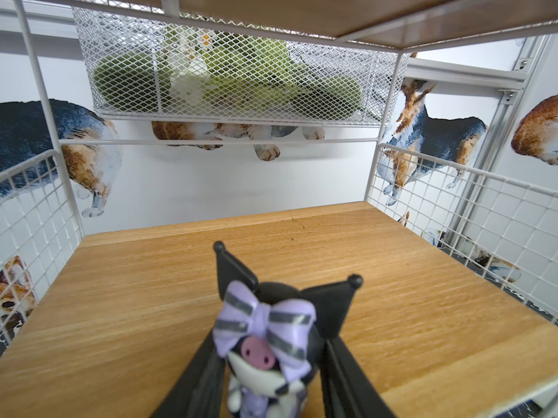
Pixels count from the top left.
* **wrist frame vert delta from the gripper's centerline to the purple striped bow at column 257, row 318:** Up 3.4 centimeters
* **side shift to align with the purple striped bow at column 257, row 318:** Left 0.5 centimeters
